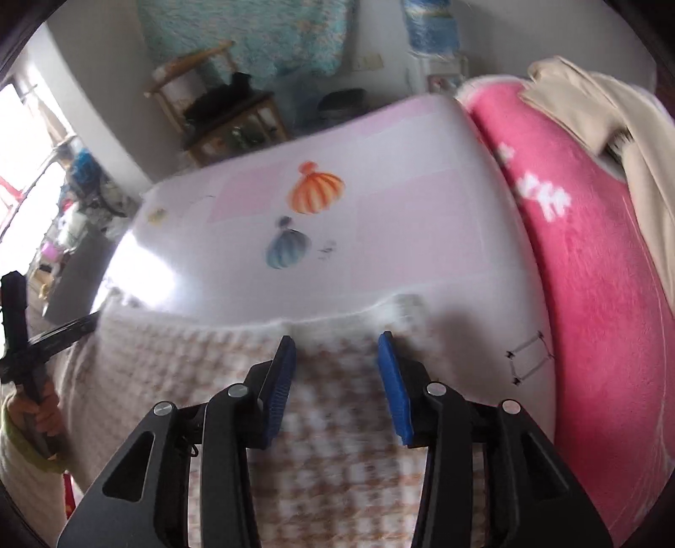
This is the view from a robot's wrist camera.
Is pixel (x=429, y=441) located more distant from the camera compared to pixel (x=487, y=351)? Answer yes or no.
=> no
What's the depth to pixel (x=515, y=312)?
=> 124 mm
What distance is pixel (x=381, y=401) from the camera at?
=> 110 mm
What distance is pixel (x=306, y=149) from the camera at?
=> 312 mm
How much distance lies between pixel (x=539, y=216) and pixel (x=514, y=381), point to point?
=> 130 mm
